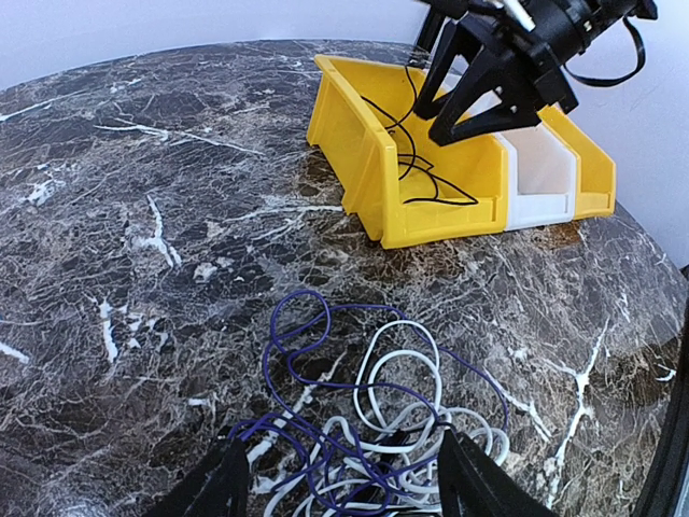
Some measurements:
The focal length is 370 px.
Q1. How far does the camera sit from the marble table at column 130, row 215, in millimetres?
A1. 231 millimetres

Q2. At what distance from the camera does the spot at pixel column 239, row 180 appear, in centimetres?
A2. 27.8 centimetres

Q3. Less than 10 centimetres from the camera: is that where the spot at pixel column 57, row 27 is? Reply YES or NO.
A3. NO

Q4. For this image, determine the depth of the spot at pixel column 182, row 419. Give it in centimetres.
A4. 16.2 centimetres

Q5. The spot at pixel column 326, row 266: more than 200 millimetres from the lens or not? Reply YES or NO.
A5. YES

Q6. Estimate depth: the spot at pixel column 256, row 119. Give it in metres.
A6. 0.340 metres

